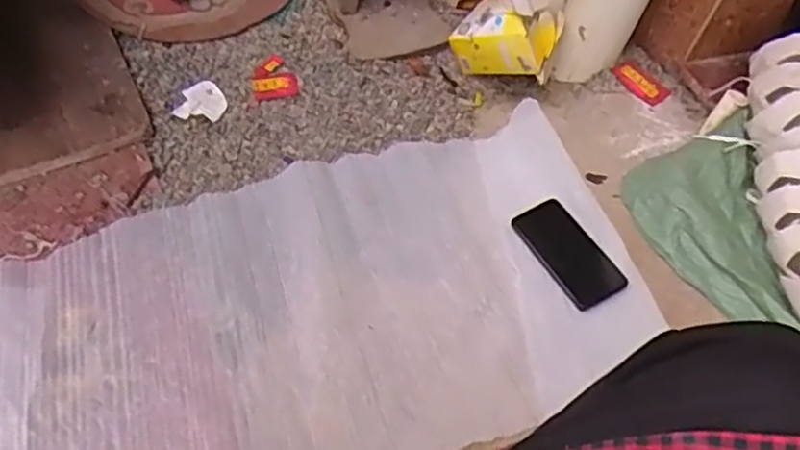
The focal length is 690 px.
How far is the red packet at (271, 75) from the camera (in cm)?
107.8
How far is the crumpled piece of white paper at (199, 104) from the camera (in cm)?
104.1
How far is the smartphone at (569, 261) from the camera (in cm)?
90.4
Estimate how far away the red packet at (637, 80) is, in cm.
107.1
